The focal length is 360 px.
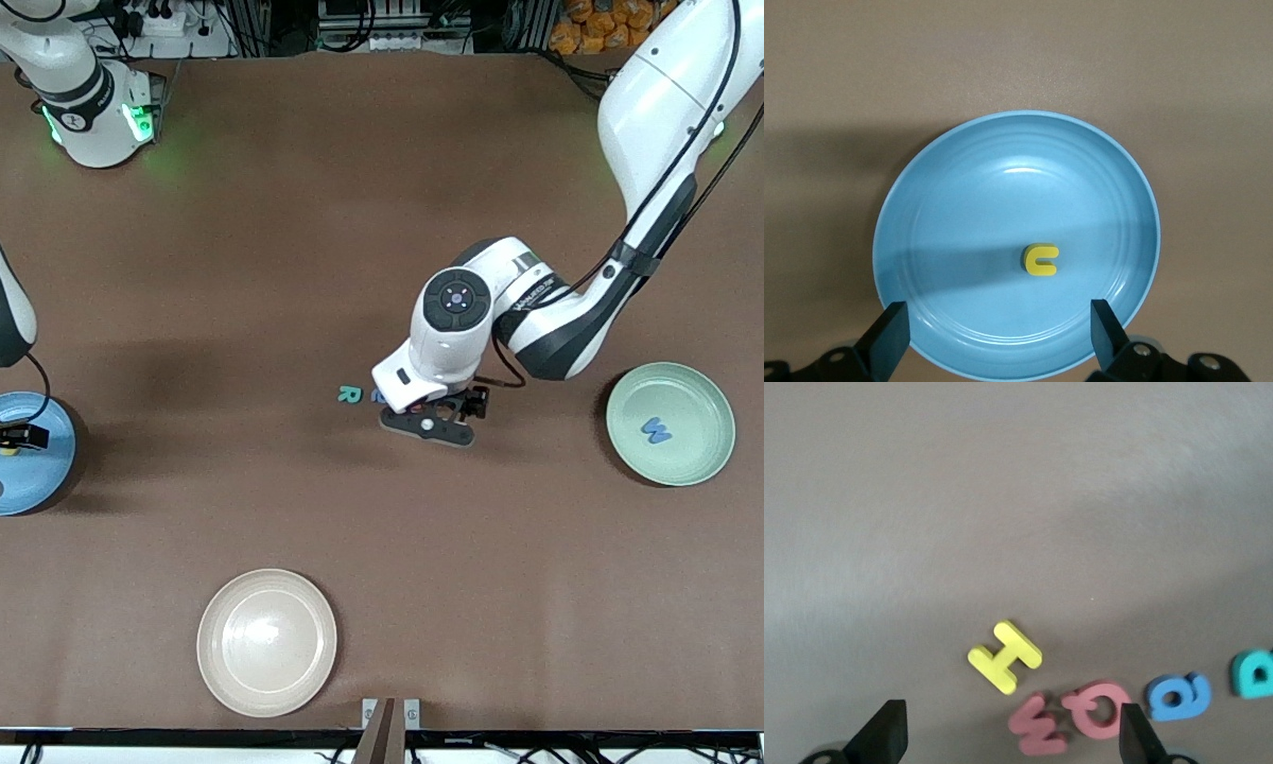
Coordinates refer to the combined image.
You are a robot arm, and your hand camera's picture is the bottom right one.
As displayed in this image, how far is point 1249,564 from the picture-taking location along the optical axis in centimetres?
19.2

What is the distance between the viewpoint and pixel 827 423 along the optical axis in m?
0.20

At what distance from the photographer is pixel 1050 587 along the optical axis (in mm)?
198

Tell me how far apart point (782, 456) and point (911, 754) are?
178 mm

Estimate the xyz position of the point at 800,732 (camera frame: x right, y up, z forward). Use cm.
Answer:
(-12.6, -9.2, 21.0)

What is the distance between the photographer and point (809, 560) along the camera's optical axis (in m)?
0.20

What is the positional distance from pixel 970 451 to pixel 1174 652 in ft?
0.51

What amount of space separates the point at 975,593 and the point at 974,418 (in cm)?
9.3

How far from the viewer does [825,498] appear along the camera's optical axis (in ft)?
0.66

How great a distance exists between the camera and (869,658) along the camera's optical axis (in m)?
0.20

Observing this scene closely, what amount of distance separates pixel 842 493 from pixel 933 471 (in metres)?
0.05

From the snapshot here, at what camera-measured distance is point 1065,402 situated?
0.19 meters

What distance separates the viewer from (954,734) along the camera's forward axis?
0.21 m

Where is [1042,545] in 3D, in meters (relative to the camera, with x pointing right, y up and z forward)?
(0.013, 0.015, 0.196)
